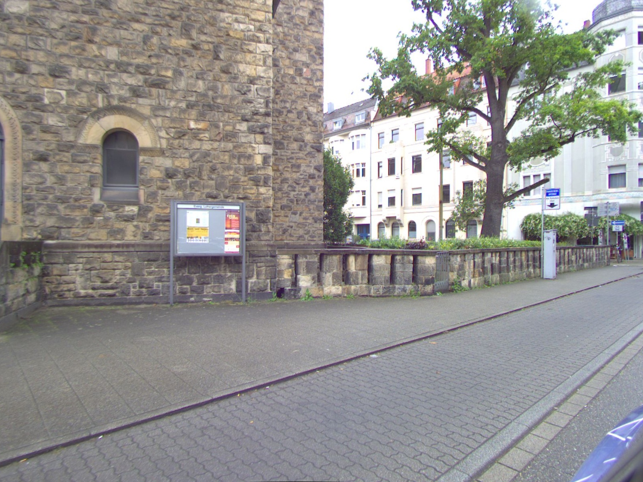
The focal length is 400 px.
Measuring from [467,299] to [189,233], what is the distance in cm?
635

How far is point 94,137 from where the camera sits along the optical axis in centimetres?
745

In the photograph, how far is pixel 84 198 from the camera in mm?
7370

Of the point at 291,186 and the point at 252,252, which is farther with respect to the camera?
the point at 291,186

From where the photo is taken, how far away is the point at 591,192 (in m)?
34.3

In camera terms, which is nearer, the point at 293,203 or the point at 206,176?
the point at 206,176

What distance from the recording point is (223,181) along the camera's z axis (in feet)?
27.1

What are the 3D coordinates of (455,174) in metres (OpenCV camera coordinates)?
(14.04, -6.79, 42.85)

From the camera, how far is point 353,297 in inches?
355

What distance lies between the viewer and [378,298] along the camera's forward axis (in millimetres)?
9138

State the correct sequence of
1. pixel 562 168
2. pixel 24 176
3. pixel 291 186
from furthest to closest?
1. pixel 562 168
2. pixel 291 186
3. pixel 24 176

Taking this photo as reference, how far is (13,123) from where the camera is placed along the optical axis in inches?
275

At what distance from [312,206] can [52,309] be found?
7379 mm

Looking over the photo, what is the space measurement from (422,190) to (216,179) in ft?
132

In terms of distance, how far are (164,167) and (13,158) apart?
263 cm

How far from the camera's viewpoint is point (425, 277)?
979 cm

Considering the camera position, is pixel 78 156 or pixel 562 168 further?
pixel 562 168

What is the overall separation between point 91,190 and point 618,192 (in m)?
37.4

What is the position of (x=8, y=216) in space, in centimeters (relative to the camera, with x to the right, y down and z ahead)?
(-571, -43, 698)

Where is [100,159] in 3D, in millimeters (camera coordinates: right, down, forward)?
(-4299, -1523, 7502)

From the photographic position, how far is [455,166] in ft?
141

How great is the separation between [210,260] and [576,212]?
3611cm

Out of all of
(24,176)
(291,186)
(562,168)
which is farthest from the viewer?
(562,168)
